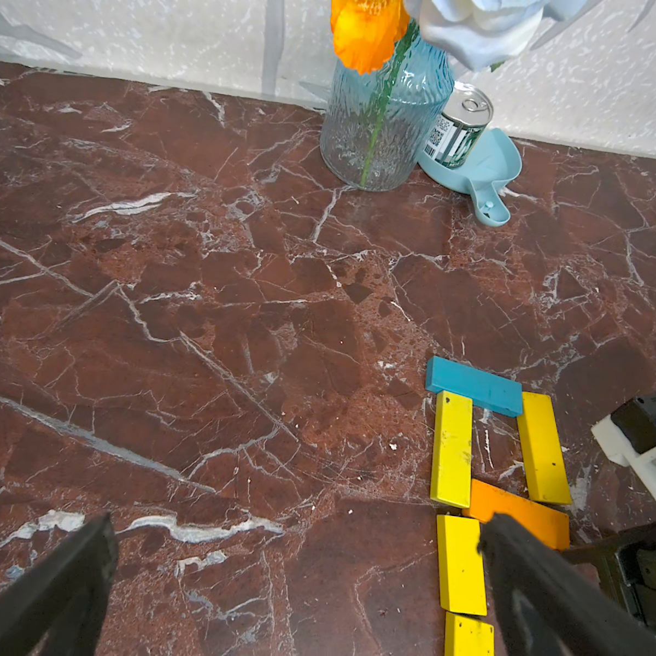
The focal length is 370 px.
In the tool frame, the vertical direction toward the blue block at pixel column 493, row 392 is down.
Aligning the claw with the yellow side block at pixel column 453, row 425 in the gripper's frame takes 14 centimeters to the right and 13 centimeters down.
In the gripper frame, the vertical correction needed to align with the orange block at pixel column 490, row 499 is 17 centimeters down.
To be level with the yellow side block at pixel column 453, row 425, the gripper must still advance 19 centimeters.
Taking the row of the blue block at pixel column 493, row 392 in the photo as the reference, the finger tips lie below it.
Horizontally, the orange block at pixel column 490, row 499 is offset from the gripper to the right.
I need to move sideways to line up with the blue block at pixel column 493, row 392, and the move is 18 centimeters to the right.
